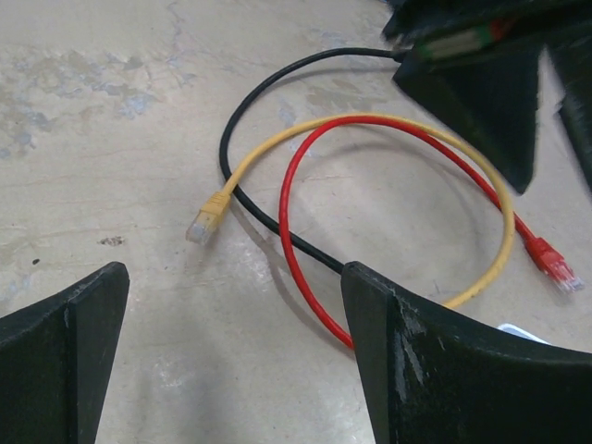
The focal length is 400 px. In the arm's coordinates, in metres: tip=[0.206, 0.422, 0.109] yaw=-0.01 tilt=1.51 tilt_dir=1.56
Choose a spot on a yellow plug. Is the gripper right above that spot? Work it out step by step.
Yellow plug: at (205, 224)
Spot straight below the gripper: (217, 380)
Gap right in the picture ≈ -0.013 m
Gap up in the picture ≈ 0.074 m
Picture right, in the arm's axes = (cos(yaw), sin(yaw)) = (cos(-0.01), sin(-0.01)) = (1.000, -0.010)
Picture up, in the arm's axes = (-sin(yaw), cos(yaw)) = (0.010, 1.000)
Move = gap right × picture right + gap up × picture up = -0.013 × (1.000, -0.010) + 0.074 × (0.010, 1.000) = (-0.012, 0.074) m
Target = tip + move = (0.206, 0.422) + (-0.012, 0.074) = (0.194, 0.496) m
Distance to move = √((-0.012)² + 0.074²) = 0.075 m
Lined up (within 0.02 m)? 0.075 ≥ 0.02, so no
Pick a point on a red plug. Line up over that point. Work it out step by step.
Red plug: at (548, 259)
Spot straight below the gripper: (217, 380)
Gap right in the picture ≈ 0.221 m
Gap up in the picture ≈ 0.082 m
Picture right, in the arm's axes = (cos(yaw), sin(yaw)) = (cos(-0.01), sin(-0.01)) = (1.000, -0.010)
Picture up, in the arm's axes = (-sin(yaw), cos(yaw)) = (0.010, 1.000)
Move = gap right × picture right + gap up × picture up = 0.221 × (1.000, -0.010) + 0.082 × (0.010, 1.000) = (0.222, 0.080) m
Target = tip + move = (0.206, 0.422) + (0.222, 0.080) = (0.428, 0.502) m
Distance to move = √(0.222² + 0.080²) = 0.236 m
Lined up already (within 0.02 m)? 0.236 ≥ 0.02, so no
